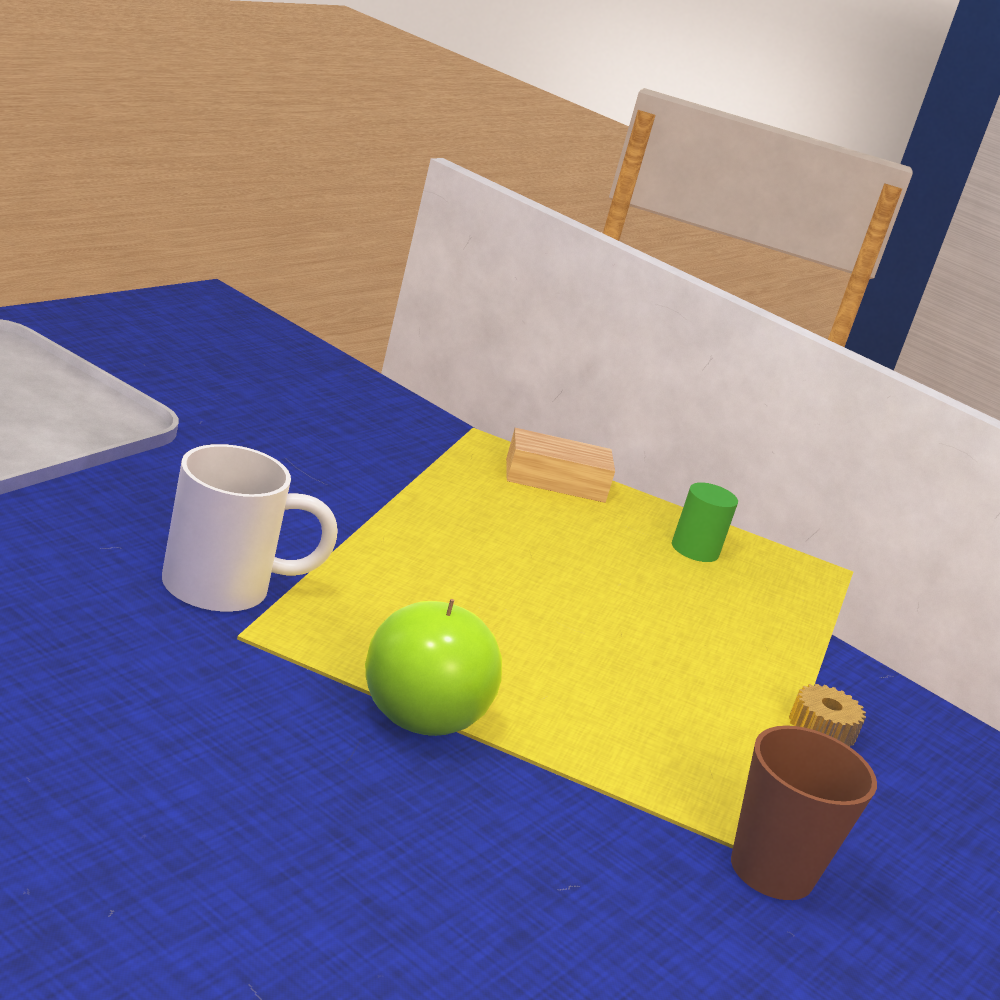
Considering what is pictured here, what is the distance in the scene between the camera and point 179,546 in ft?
3.26

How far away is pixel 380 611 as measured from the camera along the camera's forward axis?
105.3 centimetres

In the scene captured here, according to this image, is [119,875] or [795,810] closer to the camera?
[119,875]

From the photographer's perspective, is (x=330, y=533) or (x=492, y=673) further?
(x=330, y=533)

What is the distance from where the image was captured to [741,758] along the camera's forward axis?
1.00 meters

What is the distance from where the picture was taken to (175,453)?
1187mm

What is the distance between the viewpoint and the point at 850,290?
2396 mm

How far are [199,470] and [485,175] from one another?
4.14 meters

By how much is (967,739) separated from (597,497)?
0.35 m

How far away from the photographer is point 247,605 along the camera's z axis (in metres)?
1.01

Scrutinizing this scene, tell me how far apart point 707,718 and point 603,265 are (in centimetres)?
68.4

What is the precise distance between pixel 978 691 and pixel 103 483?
2.648 ft

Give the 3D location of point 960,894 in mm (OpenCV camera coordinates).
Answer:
(272, 233, 935)

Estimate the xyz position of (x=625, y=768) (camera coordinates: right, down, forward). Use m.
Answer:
(0.076, 0.163, 0.961)

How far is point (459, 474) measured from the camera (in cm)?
127.0

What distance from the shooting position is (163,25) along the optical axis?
5782 millimetres
